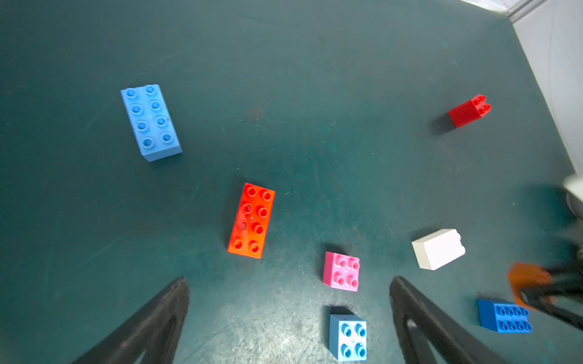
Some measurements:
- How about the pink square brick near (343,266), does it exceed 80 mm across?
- no
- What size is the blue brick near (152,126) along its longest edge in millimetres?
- I'd say 67 mm.
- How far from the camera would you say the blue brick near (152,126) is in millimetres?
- It's about 189 mm away.
